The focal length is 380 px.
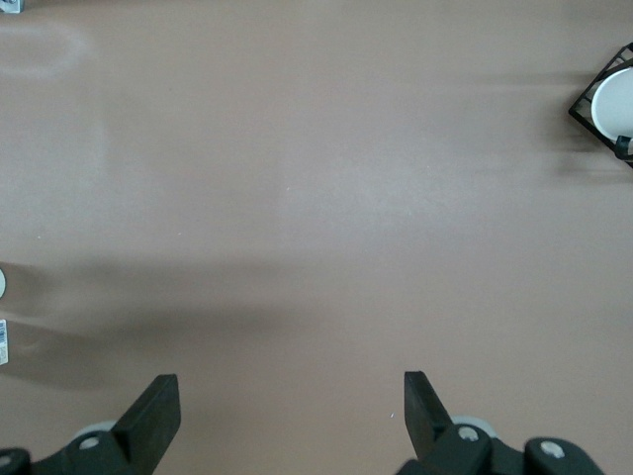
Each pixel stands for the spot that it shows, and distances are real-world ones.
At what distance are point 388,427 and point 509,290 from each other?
29.6 cm

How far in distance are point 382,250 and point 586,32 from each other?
1.492 ft

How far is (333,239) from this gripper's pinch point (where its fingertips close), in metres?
0.448

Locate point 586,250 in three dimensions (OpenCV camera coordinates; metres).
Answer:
(0.422, 0.019, 0.600)

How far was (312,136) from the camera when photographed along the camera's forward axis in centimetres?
59.8

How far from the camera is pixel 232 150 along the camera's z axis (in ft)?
1.973

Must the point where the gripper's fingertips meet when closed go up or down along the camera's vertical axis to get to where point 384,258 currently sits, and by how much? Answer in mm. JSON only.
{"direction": "up", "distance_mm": 29}

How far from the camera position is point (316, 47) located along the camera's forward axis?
0.589m

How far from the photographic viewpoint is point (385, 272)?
0.608 metres

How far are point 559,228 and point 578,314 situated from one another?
14.2cm

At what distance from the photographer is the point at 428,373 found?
616 mm

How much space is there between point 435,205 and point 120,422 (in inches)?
21.79

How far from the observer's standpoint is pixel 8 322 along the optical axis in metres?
0.625

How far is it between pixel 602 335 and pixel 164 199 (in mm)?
734

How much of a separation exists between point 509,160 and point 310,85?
0.333 meters

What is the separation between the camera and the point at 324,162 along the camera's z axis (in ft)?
1.968

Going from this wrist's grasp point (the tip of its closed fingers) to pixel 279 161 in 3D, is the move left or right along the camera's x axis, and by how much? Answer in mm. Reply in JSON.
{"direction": "left", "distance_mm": 51}

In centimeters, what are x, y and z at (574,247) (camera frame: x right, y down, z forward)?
(40.3, 1.4, 60.0)

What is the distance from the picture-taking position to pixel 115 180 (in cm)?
60.8

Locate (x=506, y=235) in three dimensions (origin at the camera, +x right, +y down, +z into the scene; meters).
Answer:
(0.296, -0.006, 0.601)

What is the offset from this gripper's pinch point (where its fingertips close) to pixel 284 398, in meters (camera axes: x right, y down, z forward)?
(-0.046, 0.201, 0.460)

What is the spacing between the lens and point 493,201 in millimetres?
598
